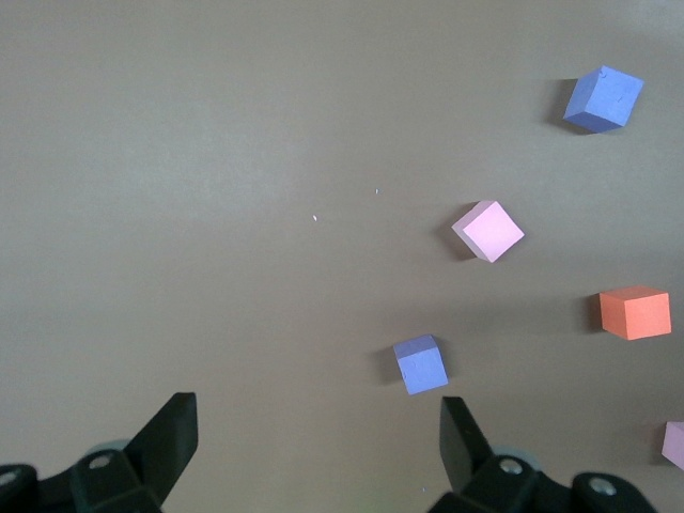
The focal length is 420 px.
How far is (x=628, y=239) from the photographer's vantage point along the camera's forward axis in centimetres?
62.9

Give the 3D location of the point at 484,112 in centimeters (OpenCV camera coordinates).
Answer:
(20.4, -21.7, 60.3)

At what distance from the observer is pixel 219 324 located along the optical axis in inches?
25.30

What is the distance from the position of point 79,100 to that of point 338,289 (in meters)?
0.468

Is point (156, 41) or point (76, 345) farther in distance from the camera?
point (76, 345)

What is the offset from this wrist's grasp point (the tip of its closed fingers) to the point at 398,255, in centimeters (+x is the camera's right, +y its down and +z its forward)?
(9.0, -7.0, 46.6)

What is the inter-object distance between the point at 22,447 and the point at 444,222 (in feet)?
2.505

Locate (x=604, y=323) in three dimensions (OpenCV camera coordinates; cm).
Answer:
(40.2, 9.6, 63.7)

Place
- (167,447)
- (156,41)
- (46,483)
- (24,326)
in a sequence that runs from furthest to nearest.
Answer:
(24,326) → (156,41) → (167,447) → (46,483)

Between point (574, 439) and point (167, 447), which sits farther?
point (574, 439)

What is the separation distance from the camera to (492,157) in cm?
61.2

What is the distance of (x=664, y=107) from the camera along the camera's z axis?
1.980 feet

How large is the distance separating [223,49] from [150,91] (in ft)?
0.404

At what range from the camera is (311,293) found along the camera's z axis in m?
0.637

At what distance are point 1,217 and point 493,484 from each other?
2.522 feet

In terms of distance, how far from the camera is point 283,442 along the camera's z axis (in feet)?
2.199

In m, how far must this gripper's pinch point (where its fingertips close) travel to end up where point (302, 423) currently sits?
0.543

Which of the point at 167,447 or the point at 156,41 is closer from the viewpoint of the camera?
the point at 167,447

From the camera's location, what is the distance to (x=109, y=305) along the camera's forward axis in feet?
2.092

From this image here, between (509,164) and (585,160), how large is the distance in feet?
0.375

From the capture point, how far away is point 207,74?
0.594 metres

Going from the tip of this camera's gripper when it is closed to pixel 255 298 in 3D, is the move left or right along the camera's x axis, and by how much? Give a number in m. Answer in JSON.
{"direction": "left", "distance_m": 0.127}

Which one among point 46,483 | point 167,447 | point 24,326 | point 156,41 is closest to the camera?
point 46,483

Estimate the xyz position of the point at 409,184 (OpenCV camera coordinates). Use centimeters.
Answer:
(9.6, -11.4, 61.6)

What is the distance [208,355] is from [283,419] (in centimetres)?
15.8

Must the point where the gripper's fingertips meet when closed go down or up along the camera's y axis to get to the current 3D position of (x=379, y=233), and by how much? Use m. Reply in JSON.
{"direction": "up", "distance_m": 0.104}

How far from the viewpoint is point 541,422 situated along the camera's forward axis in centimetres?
66.7
